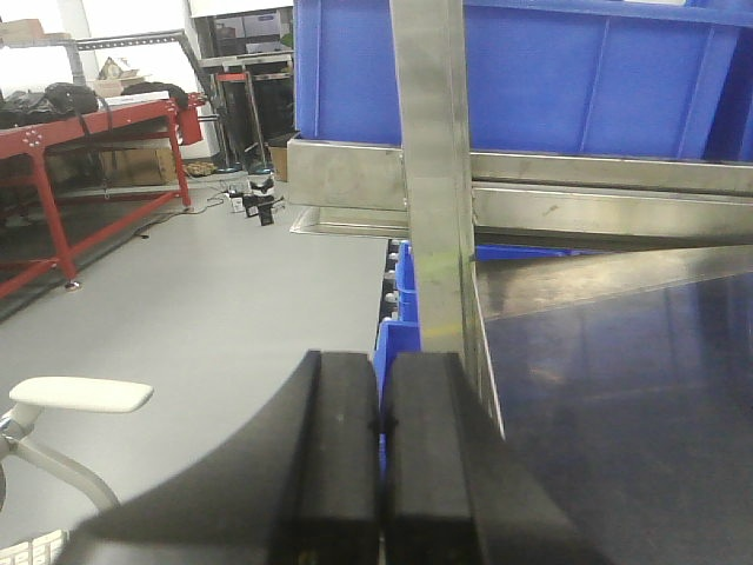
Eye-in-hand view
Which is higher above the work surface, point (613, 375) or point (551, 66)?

It's point (551, 66).

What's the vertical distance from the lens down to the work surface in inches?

It's 8.4 inches up.

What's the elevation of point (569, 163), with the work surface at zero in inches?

It's 3.1 inches up.

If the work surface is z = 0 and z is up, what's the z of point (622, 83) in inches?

It's 5.9 inches up.

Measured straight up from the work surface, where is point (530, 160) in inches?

It's 3.4 inches up.

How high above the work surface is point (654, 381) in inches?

It's 0.0 inches up.

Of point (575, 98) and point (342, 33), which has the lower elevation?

Point (575, 98) is lower.

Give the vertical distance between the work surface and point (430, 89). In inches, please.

Its height is 6.7 inches.

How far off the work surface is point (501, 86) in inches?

It's 6.3 inches up.

